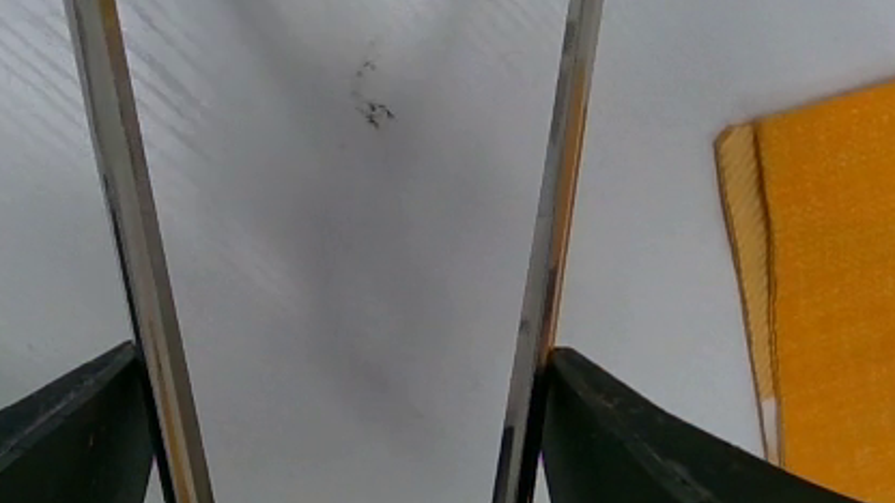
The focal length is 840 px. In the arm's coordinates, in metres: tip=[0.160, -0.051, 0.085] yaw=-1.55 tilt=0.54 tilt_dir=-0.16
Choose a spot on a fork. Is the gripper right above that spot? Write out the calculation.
Fork: pixel (110, 102)
Where the gripper would land: (329, 230)
Gap right in the image ≈ -0.053 m
Gap up in the image ≈ 0.033 m
Image right, in the arm's axes = (cos(yaw), sin(yaw)) = (cos(-1.55), sin(-1.55)) = (0.021, -1.000)
Image up, in the arm's axes = (-sin(yaw), cos(yaw)) = (1.000, 0.021)
Move = gap right · image right + gap up · image up = -0.053 · (0.021, -1.000) + 0.033 · (1.000, 0.021) = (0.032, 0.054) m
New position = tip + move = (0.160, -0.051) + (0.032, 0.054) = (0.192, 0.003) m
Distance to move = √(0.032² + 0.054²) = 0.063 m
Lined up (within 0.02 m)? 0.063 ≥ 0.02, so no
